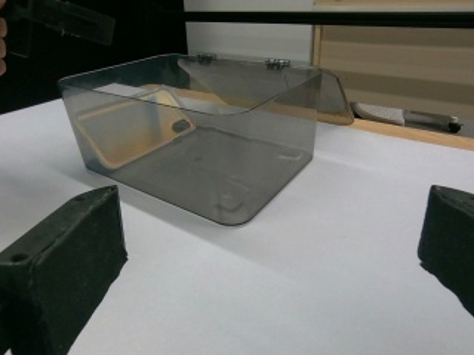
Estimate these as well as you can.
Operator: What distance is the box at pixel (193, 124) from the camera at?
Robot: about 9.2 in
Operator: What would you say the width of the box at pixel (193, 124) is?
Robot: about 10.0 in
